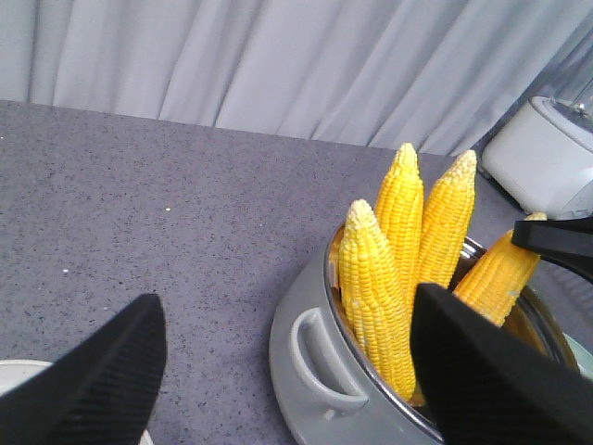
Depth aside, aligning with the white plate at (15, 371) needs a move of 7.2 inches left and 6.0 inches down.
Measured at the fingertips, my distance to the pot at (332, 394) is 7.7 inches.
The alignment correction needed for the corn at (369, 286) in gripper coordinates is 2.4 inches right and 4.0 inches down.
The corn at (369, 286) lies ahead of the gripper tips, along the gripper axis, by 6.9 inches.
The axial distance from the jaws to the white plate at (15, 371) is 6.1 inches.
